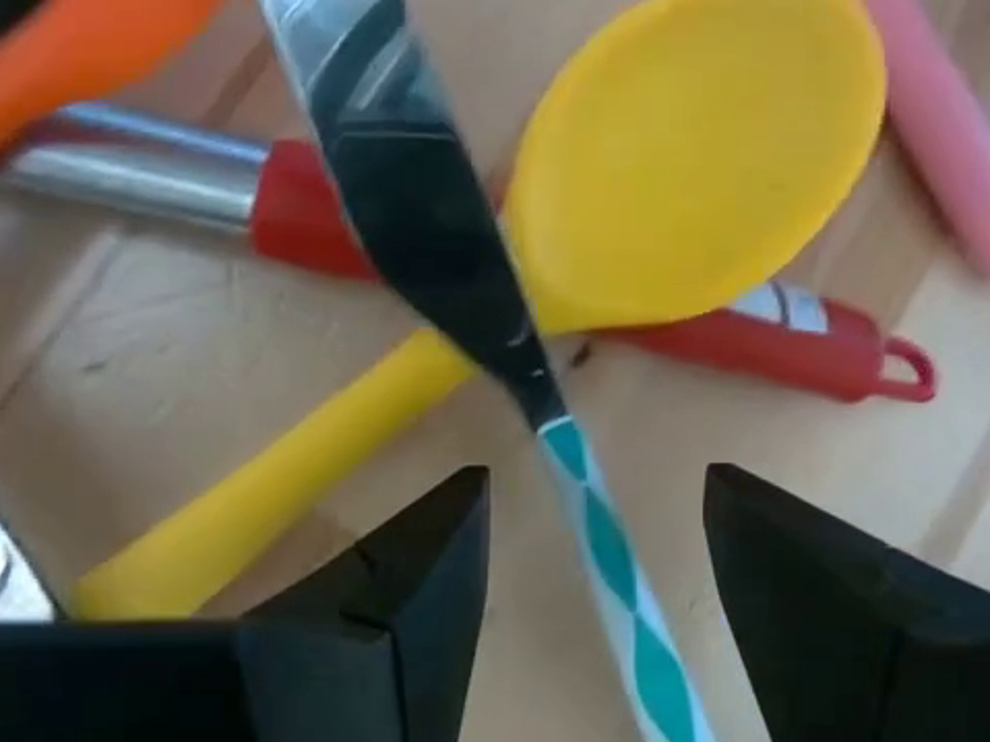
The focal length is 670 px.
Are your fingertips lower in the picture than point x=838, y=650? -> no
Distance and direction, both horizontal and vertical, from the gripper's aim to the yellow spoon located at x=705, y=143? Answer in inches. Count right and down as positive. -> (0.6, -2.1)
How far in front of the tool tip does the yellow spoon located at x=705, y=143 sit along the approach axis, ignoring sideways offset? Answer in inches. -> 0.3
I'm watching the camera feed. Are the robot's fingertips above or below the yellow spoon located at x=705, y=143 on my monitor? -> below
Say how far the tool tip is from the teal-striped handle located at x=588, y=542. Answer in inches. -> 0.3
